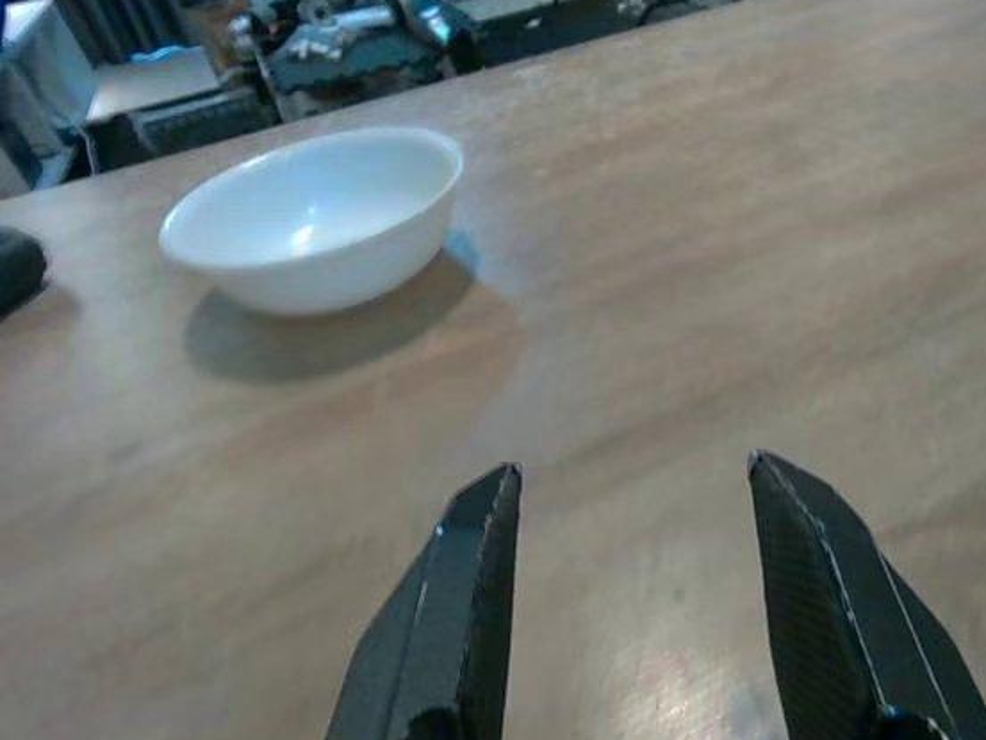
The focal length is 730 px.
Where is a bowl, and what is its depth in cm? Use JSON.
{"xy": [316, 214], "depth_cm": 42.1}
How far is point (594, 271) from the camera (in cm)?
35.8
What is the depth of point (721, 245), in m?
0.36
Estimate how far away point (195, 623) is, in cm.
22.9
